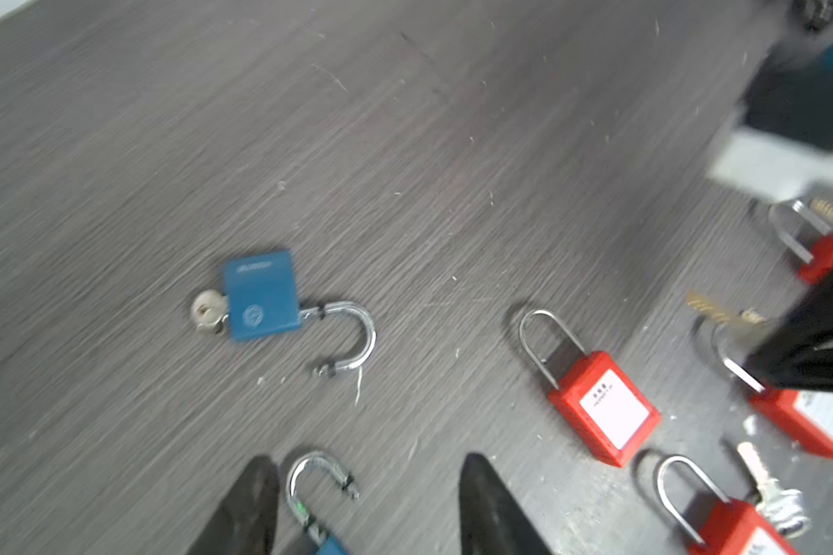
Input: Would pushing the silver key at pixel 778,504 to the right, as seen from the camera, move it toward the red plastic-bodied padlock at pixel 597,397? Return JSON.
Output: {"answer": "no"}
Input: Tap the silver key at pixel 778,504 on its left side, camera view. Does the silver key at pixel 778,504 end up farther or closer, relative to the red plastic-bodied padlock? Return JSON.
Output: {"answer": "farther"}
